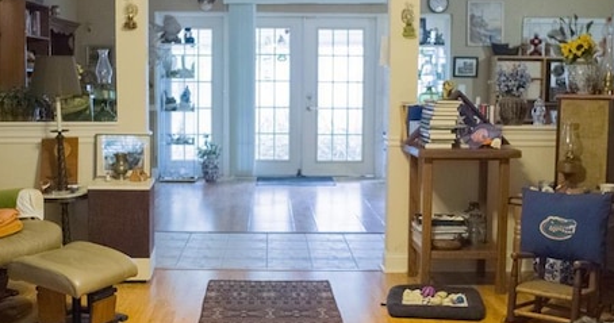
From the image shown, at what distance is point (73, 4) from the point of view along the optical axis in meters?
8.16

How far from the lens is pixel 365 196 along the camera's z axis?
24.3 feet

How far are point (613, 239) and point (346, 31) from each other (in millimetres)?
4786

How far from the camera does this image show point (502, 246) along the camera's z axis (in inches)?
167

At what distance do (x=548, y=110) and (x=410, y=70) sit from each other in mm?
4004

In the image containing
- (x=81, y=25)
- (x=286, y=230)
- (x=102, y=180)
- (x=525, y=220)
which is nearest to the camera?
(x=525, y=220)

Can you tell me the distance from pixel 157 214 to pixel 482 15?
4.36 meters

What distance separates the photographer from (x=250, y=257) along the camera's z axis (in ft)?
16.2

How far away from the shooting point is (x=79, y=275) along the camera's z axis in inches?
127

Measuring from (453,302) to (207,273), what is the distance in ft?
5.00

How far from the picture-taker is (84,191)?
4.38 meters

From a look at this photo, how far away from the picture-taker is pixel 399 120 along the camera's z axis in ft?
14.9

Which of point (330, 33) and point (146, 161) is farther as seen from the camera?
point (330, 33)

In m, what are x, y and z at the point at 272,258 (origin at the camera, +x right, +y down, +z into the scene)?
(-0.23, 0.64, 4.92)

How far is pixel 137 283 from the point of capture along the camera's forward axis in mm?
4324

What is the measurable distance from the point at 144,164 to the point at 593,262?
252 centimetres

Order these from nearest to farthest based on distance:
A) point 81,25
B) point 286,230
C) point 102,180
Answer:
point 102,180 → point 286,230 → point 81,25

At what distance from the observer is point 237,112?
845 centimetres

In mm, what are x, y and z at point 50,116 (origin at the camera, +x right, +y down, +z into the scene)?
(-1663, -289, 4775)

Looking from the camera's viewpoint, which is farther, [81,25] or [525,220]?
[81,25]

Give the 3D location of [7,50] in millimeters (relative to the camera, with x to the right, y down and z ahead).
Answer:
(-2360, -873, 5769)

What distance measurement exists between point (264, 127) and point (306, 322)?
202 inches

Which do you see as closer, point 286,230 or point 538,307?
point 538,307
